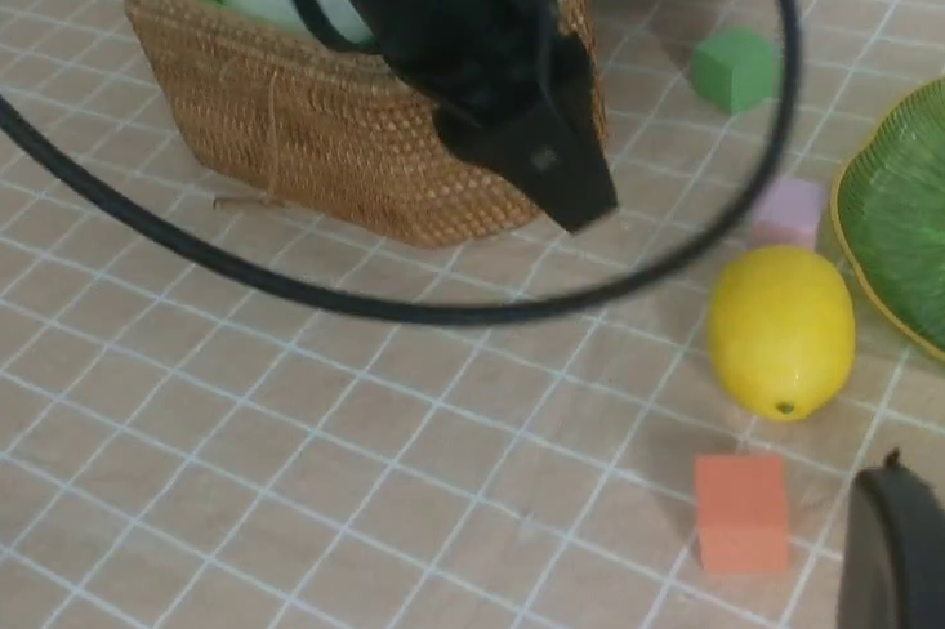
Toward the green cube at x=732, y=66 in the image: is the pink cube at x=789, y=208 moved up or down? up
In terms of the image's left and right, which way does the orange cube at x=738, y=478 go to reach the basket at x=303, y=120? left
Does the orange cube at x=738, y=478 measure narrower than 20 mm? no
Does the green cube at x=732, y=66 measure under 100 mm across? yes
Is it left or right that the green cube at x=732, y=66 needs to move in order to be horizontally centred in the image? left
